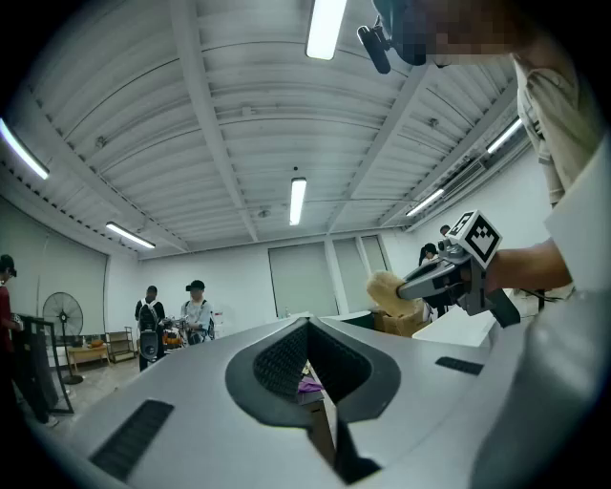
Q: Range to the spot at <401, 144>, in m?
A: 1.616 metres from the camera.
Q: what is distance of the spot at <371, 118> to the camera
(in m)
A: Looks like 1.264 metres.
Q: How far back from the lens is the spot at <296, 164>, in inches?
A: Its depth is about 71.5 inches.
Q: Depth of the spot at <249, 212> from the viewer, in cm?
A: 265.6 centimetres, roughly.
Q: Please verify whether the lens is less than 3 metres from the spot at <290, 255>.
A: Nope.
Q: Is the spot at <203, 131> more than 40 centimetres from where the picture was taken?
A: Yep.
